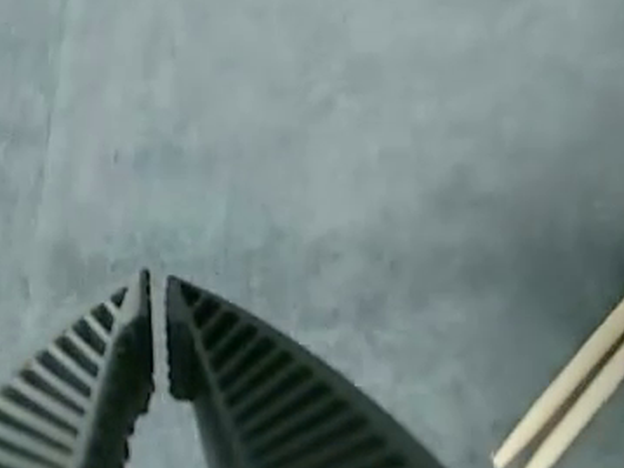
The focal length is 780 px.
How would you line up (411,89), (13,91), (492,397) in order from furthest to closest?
(13,91), (411,89), (492,397)

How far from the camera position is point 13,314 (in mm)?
293

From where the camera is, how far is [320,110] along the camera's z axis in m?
0.287

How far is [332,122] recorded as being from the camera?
0.285 meters

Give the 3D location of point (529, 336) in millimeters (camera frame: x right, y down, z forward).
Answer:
(65, 31, 253)

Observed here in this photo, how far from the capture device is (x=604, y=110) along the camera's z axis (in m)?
0.266

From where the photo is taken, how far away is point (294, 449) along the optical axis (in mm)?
92

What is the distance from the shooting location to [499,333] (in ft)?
0.838

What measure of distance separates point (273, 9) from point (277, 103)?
41 millimetres

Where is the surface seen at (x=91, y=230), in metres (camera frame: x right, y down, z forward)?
(-0.084, -0.001, 0.294)

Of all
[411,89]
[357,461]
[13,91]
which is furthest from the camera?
[13,91]

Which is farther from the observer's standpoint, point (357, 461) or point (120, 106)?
point (120, 106)

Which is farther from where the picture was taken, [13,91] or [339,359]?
[13,91]

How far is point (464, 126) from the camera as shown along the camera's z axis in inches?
10.80

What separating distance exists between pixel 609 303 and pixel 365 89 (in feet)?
0.345

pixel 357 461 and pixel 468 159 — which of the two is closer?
pixel 357 461

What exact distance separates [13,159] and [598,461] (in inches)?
9.21

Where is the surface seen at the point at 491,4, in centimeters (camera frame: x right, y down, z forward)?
(6.3, -8.2, 28.4)

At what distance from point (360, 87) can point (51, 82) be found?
13.1 centimetres

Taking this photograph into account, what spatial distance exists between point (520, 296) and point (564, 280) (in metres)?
0.014

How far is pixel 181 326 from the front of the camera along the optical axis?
0.388 feet

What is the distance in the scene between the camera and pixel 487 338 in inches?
10.07

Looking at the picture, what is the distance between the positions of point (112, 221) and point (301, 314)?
0.270 ft
